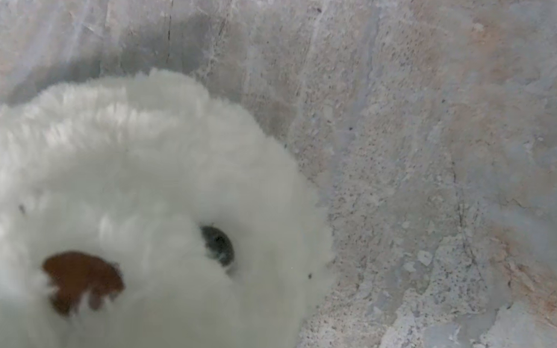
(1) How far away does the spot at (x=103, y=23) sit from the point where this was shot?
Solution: roughly 198 mm
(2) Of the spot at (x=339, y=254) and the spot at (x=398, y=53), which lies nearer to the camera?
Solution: the spot at (x=339, y=254)
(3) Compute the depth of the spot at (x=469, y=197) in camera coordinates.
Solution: roughly 205 mm
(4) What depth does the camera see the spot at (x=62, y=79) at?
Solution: roughly 187 mm
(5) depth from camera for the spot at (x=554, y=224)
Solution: roughly 208 mm
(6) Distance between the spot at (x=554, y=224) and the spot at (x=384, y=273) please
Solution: roughly 76 mm
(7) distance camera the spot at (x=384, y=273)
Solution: roughly 189 mm
